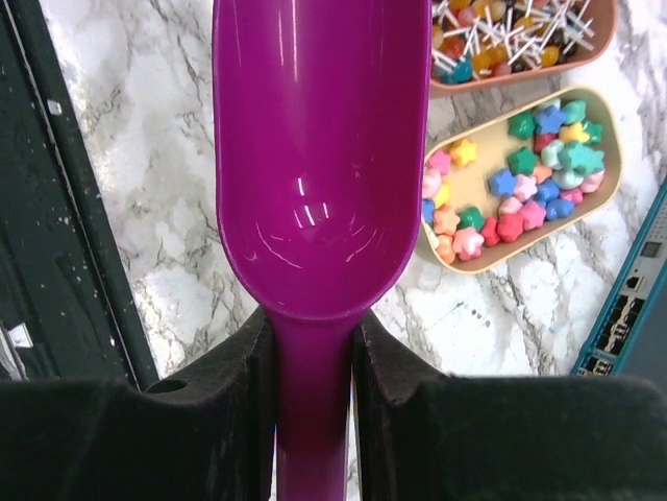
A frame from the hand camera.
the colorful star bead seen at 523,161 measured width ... 2.2 centimeters
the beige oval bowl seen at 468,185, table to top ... 4.2 centimeters
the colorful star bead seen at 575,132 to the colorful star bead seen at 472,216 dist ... 10.7 centimeters
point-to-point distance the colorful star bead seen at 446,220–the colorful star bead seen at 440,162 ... 4.6 centimeters
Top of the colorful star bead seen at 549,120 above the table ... 3.4 centimeters
